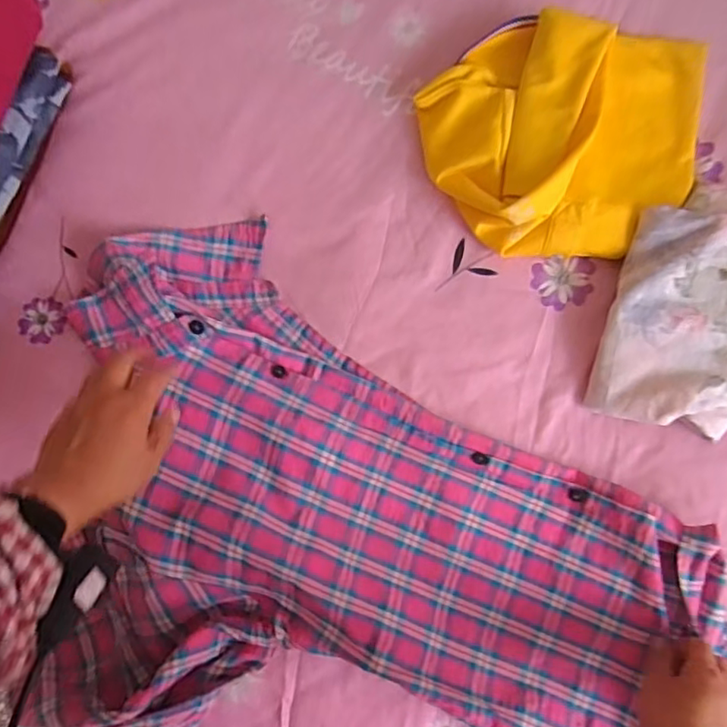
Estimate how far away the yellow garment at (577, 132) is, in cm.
55.6
